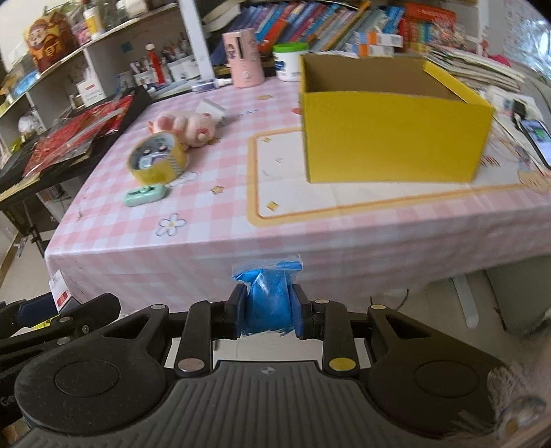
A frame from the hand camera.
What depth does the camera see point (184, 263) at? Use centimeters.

roughly 30.4 cm

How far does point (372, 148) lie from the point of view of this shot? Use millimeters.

roughly 257 mm

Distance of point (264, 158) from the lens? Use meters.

roughly 0.361 m

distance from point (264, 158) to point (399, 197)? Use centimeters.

roughly 19.2 cm

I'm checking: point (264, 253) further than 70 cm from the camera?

no

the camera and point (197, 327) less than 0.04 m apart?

no

